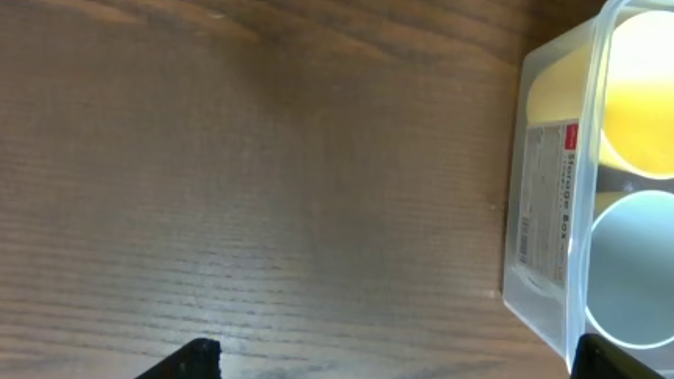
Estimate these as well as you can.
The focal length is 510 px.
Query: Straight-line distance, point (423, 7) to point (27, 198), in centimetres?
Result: 23.7 cm
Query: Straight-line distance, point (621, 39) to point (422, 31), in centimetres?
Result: 11.0 cm
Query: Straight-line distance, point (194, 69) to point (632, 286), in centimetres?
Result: 25.8 cm
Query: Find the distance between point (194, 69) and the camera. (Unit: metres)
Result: 0.281 m
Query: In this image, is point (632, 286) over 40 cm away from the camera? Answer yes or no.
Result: no
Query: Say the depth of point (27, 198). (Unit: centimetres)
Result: 27.6 cm
